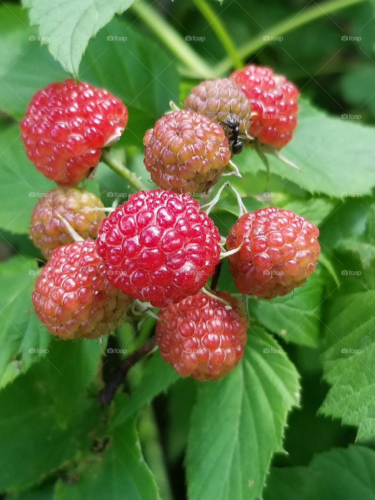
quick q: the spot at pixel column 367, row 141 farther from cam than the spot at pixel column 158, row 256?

yep

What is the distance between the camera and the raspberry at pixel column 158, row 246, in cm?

The depth is 7.9 centimeters.

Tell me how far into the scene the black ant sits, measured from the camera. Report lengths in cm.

9.0 centimeters from the camera.

